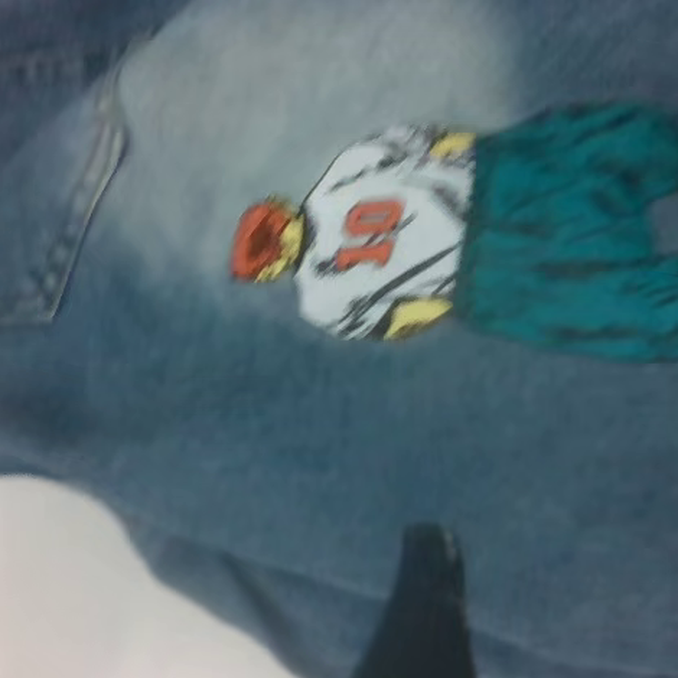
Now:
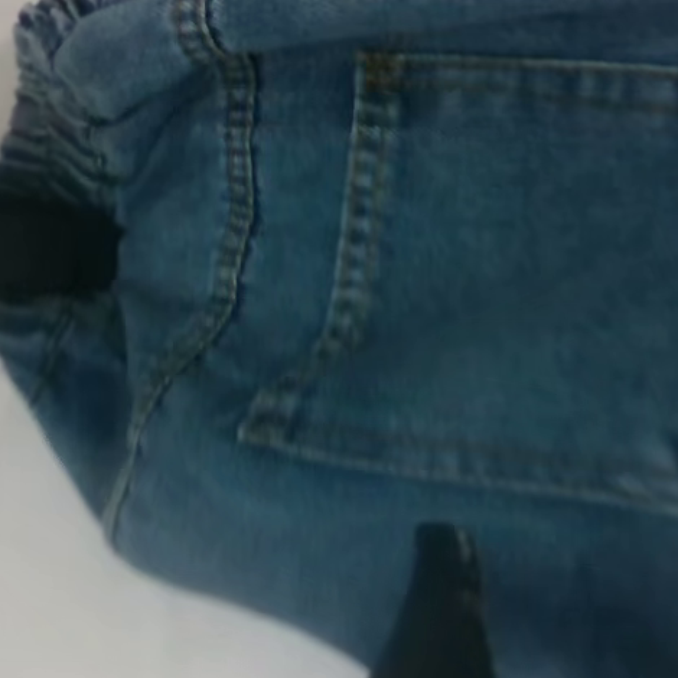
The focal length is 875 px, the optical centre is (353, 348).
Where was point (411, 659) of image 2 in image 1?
on the gripper
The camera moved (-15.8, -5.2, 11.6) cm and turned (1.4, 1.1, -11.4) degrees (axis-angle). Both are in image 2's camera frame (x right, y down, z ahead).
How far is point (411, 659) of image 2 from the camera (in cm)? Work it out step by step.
Same point in image 1: it moves with the camera, so can't triangulate
Estimated depth ≈ 8.9 cm
